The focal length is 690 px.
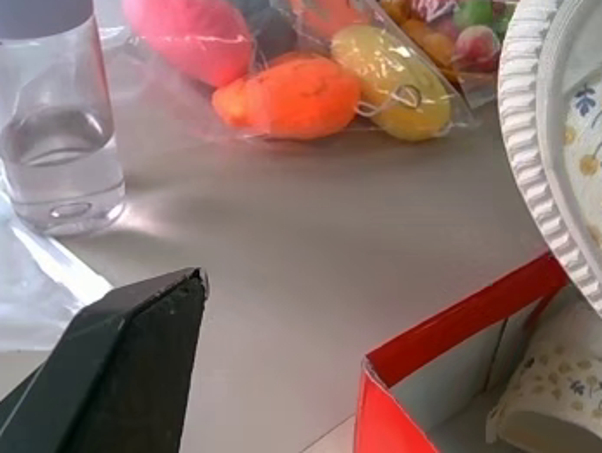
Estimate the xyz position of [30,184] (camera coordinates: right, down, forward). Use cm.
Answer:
(-12.3, -1.9, 32.8)

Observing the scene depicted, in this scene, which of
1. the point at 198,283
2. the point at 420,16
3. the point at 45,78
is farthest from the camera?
the point at 420,16

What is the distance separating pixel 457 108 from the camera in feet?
1.404

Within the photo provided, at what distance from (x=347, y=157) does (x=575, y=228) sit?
0.271 m

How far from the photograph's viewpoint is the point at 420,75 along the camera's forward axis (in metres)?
0.419

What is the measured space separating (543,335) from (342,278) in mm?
108

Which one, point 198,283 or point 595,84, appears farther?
point 595,84

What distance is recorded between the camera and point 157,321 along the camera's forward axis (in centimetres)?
8.5

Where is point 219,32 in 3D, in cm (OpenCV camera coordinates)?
(-4.6, -11.1, 40.5)

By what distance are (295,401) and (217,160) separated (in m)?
0.165

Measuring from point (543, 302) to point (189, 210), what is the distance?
0.189m

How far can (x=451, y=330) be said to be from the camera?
250mm

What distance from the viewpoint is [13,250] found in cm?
32.9

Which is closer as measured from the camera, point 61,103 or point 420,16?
point 61,103

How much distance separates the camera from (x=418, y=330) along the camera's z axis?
0.785 ft

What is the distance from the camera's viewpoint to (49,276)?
32.1 centimetres

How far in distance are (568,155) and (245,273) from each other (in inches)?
8.39

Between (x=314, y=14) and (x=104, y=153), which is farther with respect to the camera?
(x=314, y=14)

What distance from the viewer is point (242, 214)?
0.369 meters

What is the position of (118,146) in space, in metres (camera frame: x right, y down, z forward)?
(-0.097, -0.042, 0.382)

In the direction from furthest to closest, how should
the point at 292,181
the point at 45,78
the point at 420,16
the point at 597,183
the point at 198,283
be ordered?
the point at 420,16
the point at 292,181
the point at 45,78
the point at 597,183
the point at 198,283

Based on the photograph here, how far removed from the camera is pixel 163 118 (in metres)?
0.398
